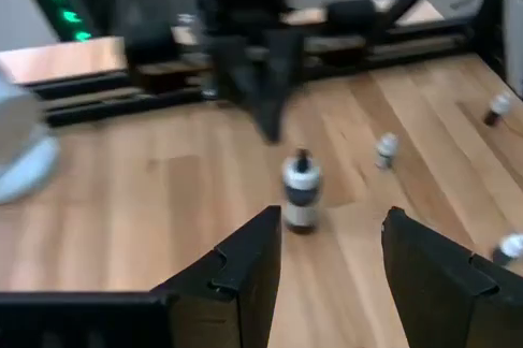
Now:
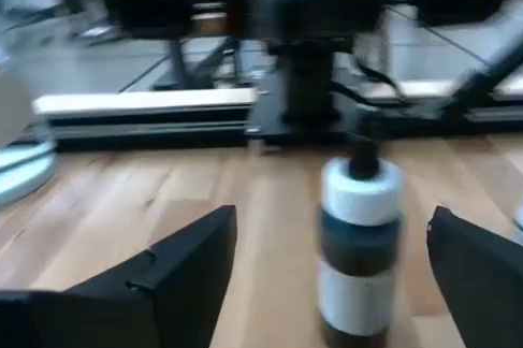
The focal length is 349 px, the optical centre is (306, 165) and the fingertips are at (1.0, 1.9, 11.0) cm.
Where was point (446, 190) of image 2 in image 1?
[344, 124]
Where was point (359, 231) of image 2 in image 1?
[306, 193]
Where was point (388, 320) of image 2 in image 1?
[316, 215]
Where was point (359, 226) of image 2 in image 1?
[306, 192]
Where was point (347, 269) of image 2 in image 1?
[300, 205]
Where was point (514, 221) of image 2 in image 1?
[378, 151]
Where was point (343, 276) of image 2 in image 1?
[298, 207]
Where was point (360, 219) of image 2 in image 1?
[306, 190]
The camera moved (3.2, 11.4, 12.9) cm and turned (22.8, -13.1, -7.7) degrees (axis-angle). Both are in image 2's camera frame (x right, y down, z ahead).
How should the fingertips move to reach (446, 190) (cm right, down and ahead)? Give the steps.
Same point in image 1: (344, 124)
Lens distortion: small
Corrected for the turn = (344, 124) rotated by (-22.8, 13.1, 7.7) degrees = (428, 280)
Shift in y = 280 - 190 = 90 px
Pixels from centre = 280 - 165 = 115 px
Depth = (focal length × move down - pixels from centre × move ahead) / shift = (349 × 11.4 - 115 × 12.9) / 90 = (3978.6 - 1483.5) / 90 = 2495.1 / 90 = 27.7 cm
Right of the camera = (x - centre x) × depth / focal length = (446 - 306) × 27.7 / 349 = 11.1 cm
Down from the camera = (y - centre y) × depth / focal length = (190 - 165) × 27.7 / 349 = 2.0 cm
From the fingertips = (right, down, depth) - fingertips = (11.1, 2.0, 27.7) - (1.0, 1.9, 11.0) = (10.1, 0.1, 16.7) cm
Is that point where the fingertips would close? no
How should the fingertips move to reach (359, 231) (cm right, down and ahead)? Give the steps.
Same point in image 1: (306, 193)
Lens distortion: small
Corrected for the turn = (306, 193) rotated by (-22.8, 13.1, 7.7) degrees = (378, 355)
Shift in y = 355 - 231 = 124 px
Pixels from centre = 355 - 165 = 190 px
Depth = (focal length × move down - pixels from centre × move ahead) / shift = (349 × 11.4 - 190 × 12.9) / 124 = (3978.6 - 2451) / 124 = 1527.6 / 124 = 12.3 cm
Right of the camera = (x - centre x) × depth / focal length = (359 - 306) × 12.3 / 349 = 1.9 cm
Down from the camera = (y - centre y) × depth / focal length = (231 - 165) × 12.3 / 349 = 2.3 cm
From the fingertips = (right, down, depth) - fingertips = (1.9, 2.3, 12.3) - (1.0, 1.9, 11.0) = (0.9, 0.4, 1.3) cm
Is that point where the fingertips would close? maybe
